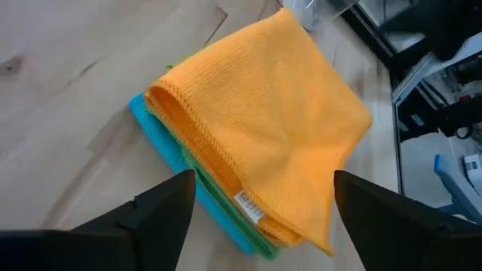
Query: What's the lateral misalignment of the green towel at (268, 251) relative to the jaws?
Result: right 0.8 centimeters
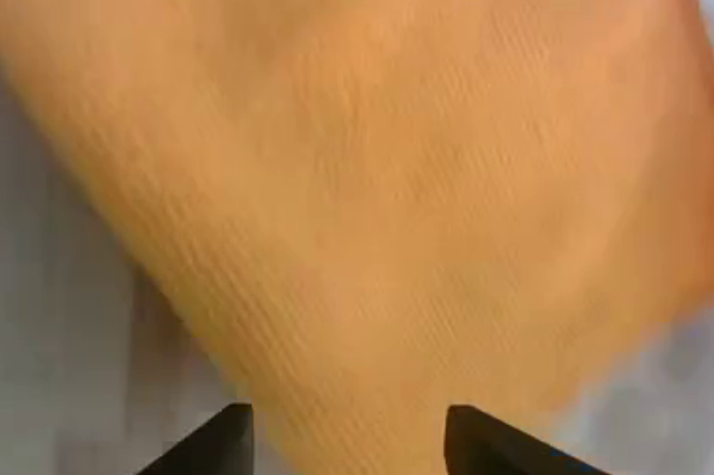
Query: What's the lateral misalignment of the orange towel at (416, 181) relative to the jaws?
Result: right 1.4 centimeters
